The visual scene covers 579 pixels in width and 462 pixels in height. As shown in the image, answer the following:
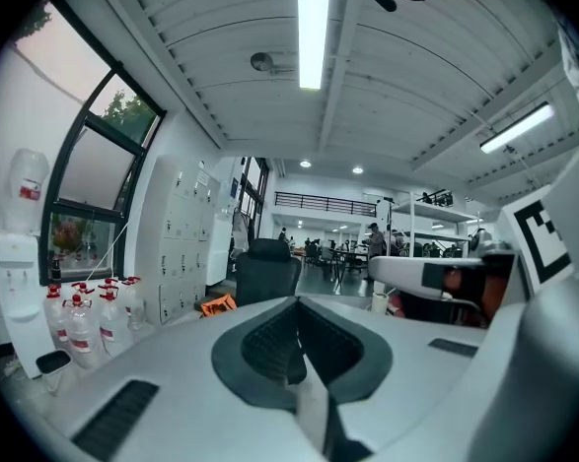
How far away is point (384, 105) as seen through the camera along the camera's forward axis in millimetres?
1295

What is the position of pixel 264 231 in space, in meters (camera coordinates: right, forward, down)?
(-0.924, 5.548, 0.002)

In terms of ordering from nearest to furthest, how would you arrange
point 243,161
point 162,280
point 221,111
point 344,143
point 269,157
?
point 162,280, point 221,111, point 344,143, point 269,157, point 243,161

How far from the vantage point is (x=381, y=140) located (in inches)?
75.79

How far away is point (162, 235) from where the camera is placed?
119.5 cm

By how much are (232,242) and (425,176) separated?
4.21m

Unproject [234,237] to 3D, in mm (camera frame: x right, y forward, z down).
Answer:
(-1087, 2856, 139)

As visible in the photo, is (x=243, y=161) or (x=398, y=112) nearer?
(x=398, y=112)

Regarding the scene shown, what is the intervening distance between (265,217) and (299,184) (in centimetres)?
181.2

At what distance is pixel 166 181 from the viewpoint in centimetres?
124.0

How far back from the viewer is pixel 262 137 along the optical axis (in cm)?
239.3

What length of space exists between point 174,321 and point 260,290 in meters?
1.26

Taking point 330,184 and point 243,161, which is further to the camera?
point 330,184

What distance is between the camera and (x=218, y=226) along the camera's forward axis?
217.2 centimetres

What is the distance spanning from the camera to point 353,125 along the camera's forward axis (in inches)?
70.02

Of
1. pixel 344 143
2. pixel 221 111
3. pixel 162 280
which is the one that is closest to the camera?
pixel 162 280

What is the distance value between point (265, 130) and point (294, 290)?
2.45 m

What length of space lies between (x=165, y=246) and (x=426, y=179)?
171.16 inches

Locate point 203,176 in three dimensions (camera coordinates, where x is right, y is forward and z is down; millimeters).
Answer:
(-1091, 1687, -678)

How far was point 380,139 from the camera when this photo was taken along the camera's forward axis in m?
1.92

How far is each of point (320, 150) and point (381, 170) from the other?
1253mm

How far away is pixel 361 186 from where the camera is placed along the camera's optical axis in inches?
215.17

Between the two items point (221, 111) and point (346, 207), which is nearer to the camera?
point (221, 111)
